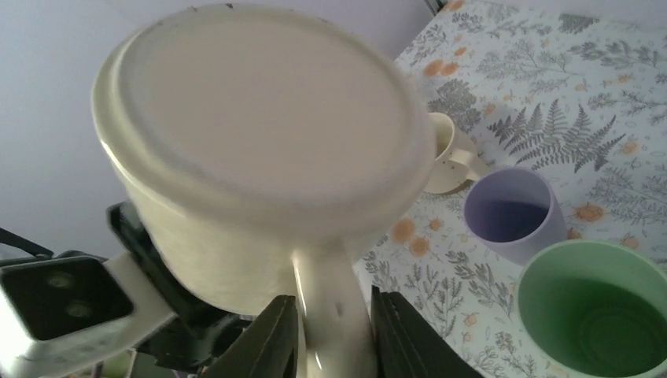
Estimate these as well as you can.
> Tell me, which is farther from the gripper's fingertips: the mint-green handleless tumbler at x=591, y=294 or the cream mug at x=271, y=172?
mint-green handleless tumbler
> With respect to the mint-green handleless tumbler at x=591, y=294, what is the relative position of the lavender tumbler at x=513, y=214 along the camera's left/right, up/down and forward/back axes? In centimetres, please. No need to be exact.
left: 2, up: 6, forward: 8
